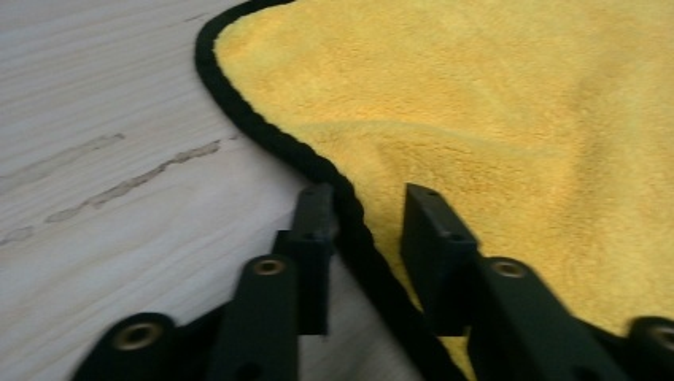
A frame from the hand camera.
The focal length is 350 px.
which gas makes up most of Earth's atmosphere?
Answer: nitrogen
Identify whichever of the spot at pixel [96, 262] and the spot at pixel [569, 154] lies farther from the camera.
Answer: spot at pixel [569, 154]
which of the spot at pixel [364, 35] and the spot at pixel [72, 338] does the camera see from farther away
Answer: spot at pixel [364, 35]
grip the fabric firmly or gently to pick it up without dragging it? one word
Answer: Gently
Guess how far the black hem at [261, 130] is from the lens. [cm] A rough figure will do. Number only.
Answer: 14
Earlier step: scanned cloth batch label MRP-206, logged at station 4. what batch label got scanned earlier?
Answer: The scanned batch label was MRP-206.
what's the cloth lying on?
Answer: a pale wood-grain surface
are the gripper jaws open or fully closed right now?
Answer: open, with a gap between
